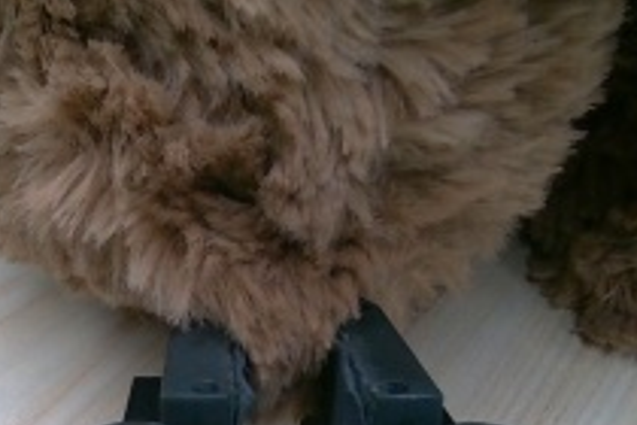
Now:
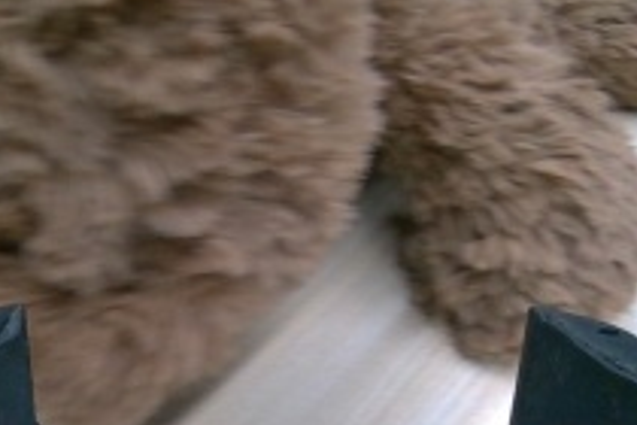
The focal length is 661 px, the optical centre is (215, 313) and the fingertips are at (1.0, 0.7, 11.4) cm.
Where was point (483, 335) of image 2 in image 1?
[622, 321]
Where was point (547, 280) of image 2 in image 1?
out of view
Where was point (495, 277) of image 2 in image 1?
out of view
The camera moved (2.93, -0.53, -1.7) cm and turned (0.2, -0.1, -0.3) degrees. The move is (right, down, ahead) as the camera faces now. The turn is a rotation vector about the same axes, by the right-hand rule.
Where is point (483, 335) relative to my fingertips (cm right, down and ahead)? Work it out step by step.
Same point in image 1: (622, 321)
Lens distortion: small
Without the rotation = (622, 321) rotated by (-0.2, 0.1, 0.3) degrees = (624, 325)
Disparity in x = 624 - 483 = 141 px
Pixels from centre = 624 - 215 = 409 px
Depth = (focal length * move right - pixels from centre * move ahead) / disparity = (661 * 2.93 - 409 * (-1.7)) / 141 = (1936.73 - (-695.3)) / 141 = 2632.03 / 141 = 18.7 cm
Right of the camera = (x - centre x) * depth / focal length = (483 - 215) * 18.7 / 661 = 7.6 cm
Down from the camera = (y - centre y) * depth / focal length = (335 - 313) * 18.7 / 661 = 0.6 cm
From the fingertips = (right, down, depth) - fingertips = (7.6, 0.6, 18.7) - (1.0, 0.7, 11.4) = (6.6, -0.1, 7.3) cm
Between the fingers? no
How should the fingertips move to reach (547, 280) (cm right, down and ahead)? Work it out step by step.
Same point in image 1: out of view, so can't triangulate
Estimated depth: about 16.8 cm
Right of the camera = (x - centre x) * depth / focal length = (547 - 215) * 16.8 / 661 = 8.4 cm
Down from the camera = (y - centre y) * depth / focal length = (280 - 313) * 16.8 / 661 = -0.8 cm
From the fingertips = (right, down, depth) - fingertips = (8.4, -0.8, 16.8) - (1.0, 0.7, 11.4) = (7.4, -1.5, 5.4) cm
Between the fingers? no
